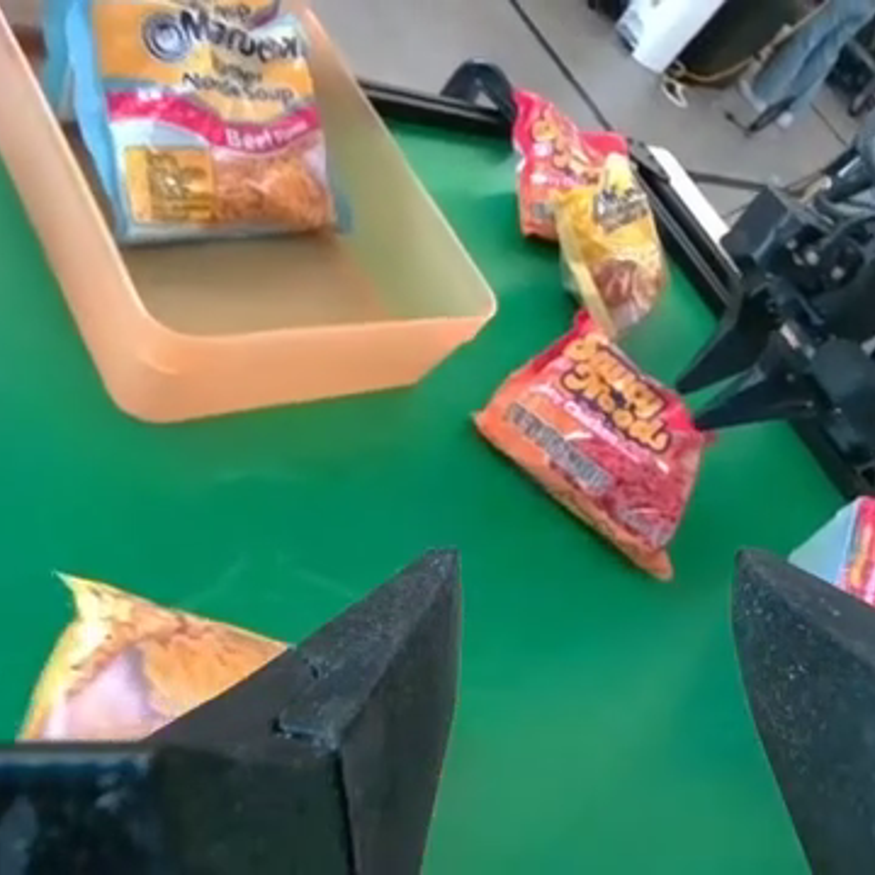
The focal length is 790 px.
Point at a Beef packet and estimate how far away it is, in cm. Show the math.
Location: (183, 71)
Edge pixels: (78, 123), (319, 109)
Span in the image = √((319 − 78)² + (123 − 109)²) = 241 px
Actual span ≈ 11.9 cm
Depth = focal length × actual span ÷ span in the image = 790 × 11.9 ÷ 241 = 39.0 cm
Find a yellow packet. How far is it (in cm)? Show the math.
Location: (608, 241)
Edge pixels: (591, 182), (630, 326)
Span in the image = √((630 − 591)² + (326 − 182)²) = 149 px
Actual span ≈ 10.5 cm
Depth = focal length × actual span ÷ span in the image = 790 × 10.5 ÷ 149 = 55.7 cm
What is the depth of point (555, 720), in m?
0.366
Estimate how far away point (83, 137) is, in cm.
37.8
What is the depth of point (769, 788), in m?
0.421
